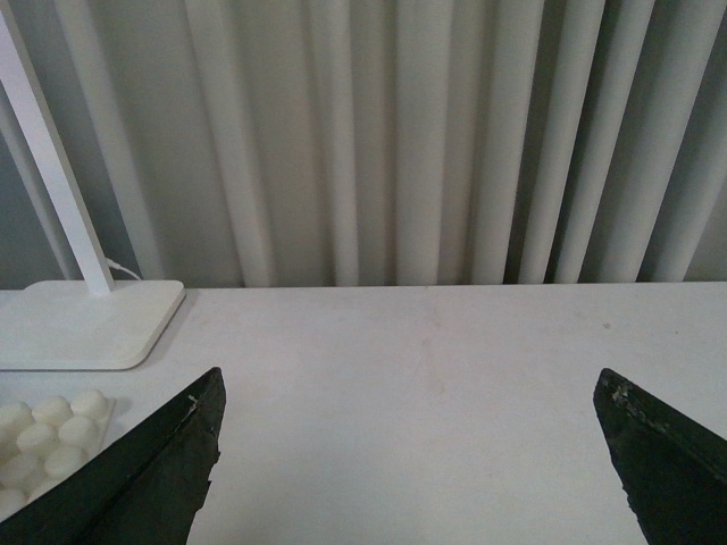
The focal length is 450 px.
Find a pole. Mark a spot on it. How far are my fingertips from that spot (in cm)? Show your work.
Where the fingertips would meet: at (399, 379), depth ≈ 10.0 cm
Pole: at (51, 170), depth ≈ 46.3 cm
Ahead = object depth - fingertip depth = 46.3 - 10.0 = 36.3 cm
Right of the fingertips ≈ -33.1 cm
Down from the fingertips ≈ -13.3 cm
Straight-line distance = sqrt(ahead^2 + right^2 + down^2) = sqrt(36.3^2 + (-33.1)^2 + (-13.3)^2) = 50.9 cm
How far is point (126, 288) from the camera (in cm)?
57.3
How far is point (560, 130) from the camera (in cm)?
50.9
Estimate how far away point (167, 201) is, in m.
0.612
